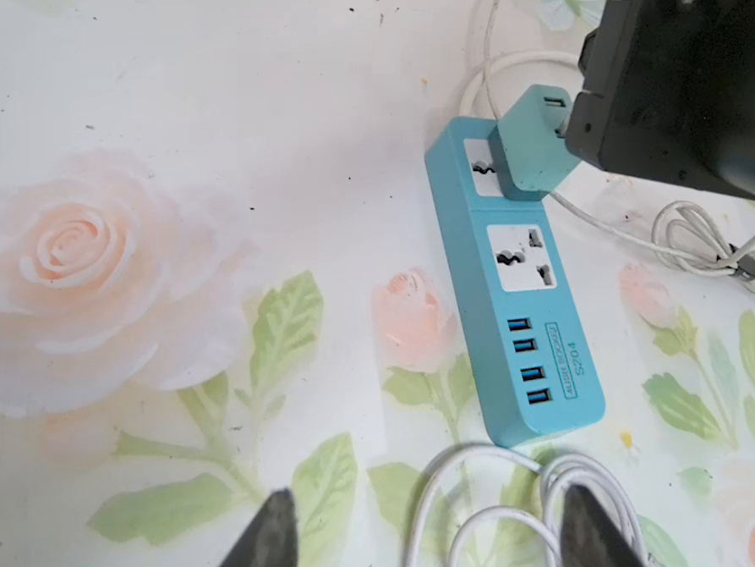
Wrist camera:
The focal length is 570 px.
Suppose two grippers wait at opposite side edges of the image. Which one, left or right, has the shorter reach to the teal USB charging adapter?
right

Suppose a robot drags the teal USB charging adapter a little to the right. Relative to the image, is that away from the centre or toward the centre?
away from the centre

